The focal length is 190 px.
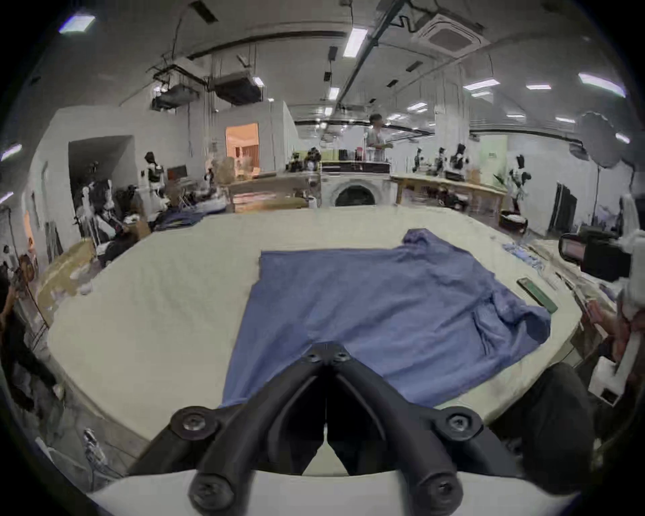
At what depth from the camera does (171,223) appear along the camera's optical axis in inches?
32.72

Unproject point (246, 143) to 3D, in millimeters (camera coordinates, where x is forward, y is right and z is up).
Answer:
(5090, -2432, 3685)

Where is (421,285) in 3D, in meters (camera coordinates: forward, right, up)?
(0.385, 0.217, -0.059)

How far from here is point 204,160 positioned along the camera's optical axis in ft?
14.762

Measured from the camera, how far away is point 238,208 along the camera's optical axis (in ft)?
6.063

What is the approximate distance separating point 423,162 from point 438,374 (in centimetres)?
699.0

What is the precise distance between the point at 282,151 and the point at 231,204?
467.9 cm

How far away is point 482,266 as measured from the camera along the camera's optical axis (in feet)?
1.323

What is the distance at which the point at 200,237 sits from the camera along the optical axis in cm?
68.5

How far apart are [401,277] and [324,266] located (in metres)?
0.180

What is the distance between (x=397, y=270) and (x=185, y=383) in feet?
1.549

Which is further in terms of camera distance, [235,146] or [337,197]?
[235,146]

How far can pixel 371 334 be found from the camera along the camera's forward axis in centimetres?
28.0

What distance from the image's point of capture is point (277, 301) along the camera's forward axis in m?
0.348

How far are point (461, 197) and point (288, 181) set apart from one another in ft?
12.844

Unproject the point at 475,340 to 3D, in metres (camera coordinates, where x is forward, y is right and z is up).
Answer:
(0.242, 0.263, -0.141)

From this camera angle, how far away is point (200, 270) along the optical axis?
460 mm

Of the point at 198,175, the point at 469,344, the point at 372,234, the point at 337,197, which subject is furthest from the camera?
the point at 198,175

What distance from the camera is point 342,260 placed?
1.577 ft

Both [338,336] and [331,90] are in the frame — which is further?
[331,90]

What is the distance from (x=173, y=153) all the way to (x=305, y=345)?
6137 millimetres

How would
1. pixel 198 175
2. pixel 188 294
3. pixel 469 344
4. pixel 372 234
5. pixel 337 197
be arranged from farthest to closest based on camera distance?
pixel 198 175, pixel 337 197, pixel 372 234, pixel 188 294, pixel 469 344
